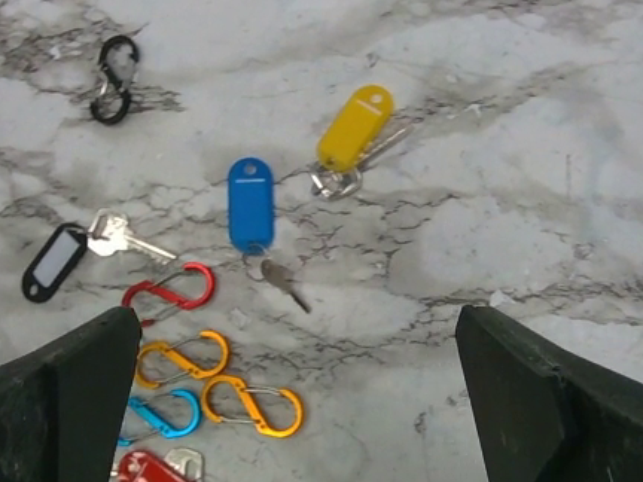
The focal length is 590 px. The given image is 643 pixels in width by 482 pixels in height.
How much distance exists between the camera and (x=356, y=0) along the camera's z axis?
30.3 cm

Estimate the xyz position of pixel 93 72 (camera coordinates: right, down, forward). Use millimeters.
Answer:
(-129, -95, 330)

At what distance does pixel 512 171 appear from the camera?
0.890 ft

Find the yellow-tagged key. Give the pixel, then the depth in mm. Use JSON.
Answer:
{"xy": [354, 128], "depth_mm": 287}

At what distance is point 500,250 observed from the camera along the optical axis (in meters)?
0.266

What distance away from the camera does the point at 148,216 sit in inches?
12.09

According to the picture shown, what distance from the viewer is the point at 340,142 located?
28.7 cm

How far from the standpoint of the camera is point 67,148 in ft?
1.066

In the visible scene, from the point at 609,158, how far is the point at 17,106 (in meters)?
0.317

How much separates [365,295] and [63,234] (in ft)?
0.543

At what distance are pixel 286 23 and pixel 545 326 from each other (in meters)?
0.199

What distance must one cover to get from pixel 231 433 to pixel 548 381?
21.3cm

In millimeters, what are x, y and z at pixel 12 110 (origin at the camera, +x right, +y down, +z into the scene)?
(-178, -75, 337)

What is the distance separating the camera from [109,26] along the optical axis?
1.092 ft

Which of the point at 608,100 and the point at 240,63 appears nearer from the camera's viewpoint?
the point at 608,100

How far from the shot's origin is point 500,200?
10.63 inches

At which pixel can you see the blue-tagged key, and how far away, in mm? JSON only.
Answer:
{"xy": [250, 203], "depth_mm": 290}

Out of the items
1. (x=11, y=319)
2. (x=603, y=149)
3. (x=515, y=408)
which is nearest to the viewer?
(x=515, y=408)

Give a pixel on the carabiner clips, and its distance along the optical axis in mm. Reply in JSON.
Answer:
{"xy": [250, 405], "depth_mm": 274}

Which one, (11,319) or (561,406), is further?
(11,319)
